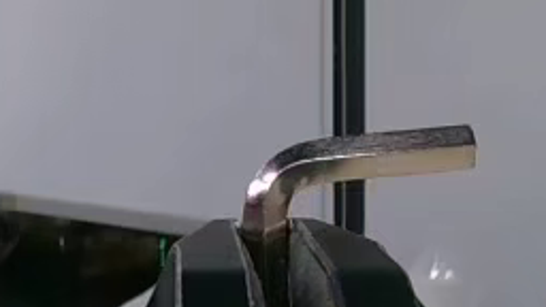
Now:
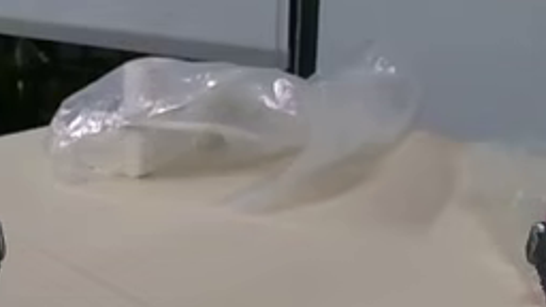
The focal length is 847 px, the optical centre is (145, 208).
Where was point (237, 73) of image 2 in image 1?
hidden
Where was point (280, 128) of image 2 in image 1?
out of view
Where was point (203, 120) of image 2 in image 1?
out of view
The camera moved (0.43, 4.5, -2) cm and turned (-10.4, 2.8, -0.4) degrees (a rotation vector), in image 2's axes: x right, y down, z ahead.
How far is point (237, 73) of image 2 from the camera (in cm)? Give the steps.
In image 1: hidden, so can't triangulate
Depth ≈ 62.6 cm
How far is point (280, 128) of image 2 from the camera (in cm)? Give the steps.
In image 1: out of view, so can't triangulate
Depth ≈ 57.2 cm
